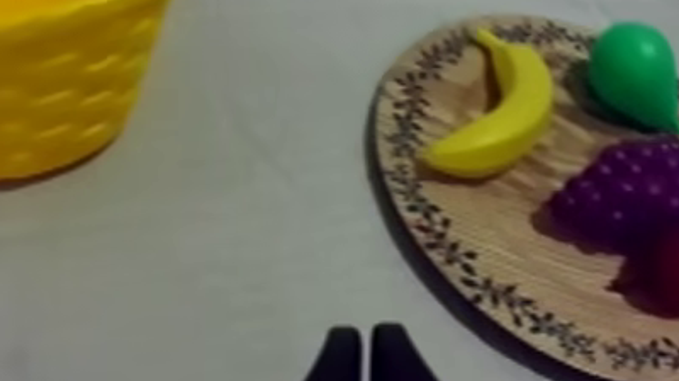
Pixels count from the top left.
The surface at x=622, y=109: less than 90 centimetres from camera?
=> yes
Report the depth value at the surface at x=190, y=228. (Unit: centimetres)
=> about 34.0 centimetres
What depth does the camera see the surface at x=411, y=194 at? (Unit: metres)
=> about 0.369 metres
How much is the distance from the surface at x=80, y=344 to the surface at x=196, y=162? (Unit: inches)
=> about 5.0 inches
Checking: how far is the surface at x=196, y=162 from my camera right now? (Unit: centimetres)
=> about 36.9 centimetres
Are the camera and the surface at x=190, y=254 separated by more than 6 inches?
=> yes
